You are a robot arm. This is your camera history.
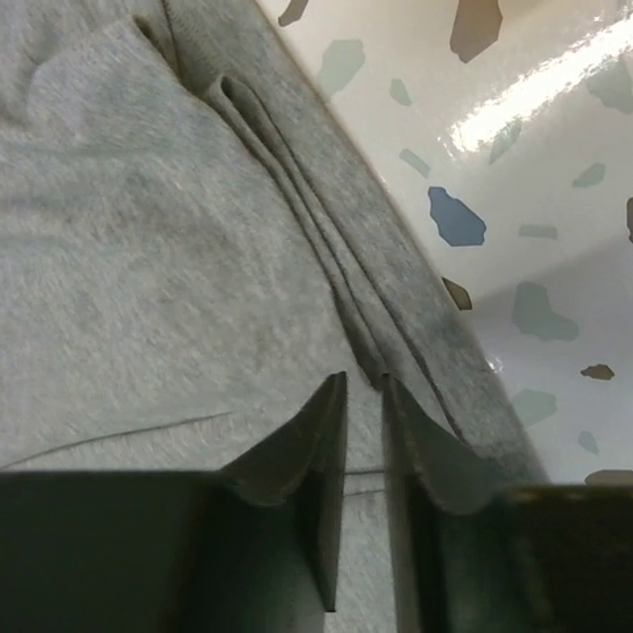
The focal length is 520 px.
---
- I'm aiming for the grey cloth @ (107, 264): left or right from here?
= left
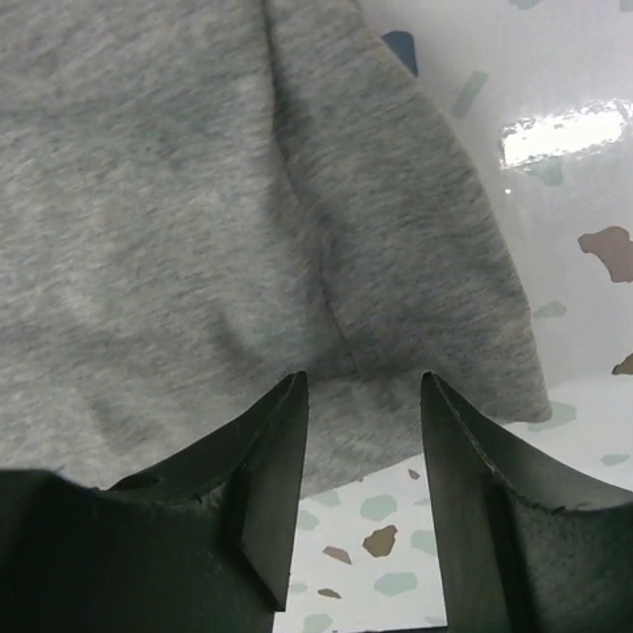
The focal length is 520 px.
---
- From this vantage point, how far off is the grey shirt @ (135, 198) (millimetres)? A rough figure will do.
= 128
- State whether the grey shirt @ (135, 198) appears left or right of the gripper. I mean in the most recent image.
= left
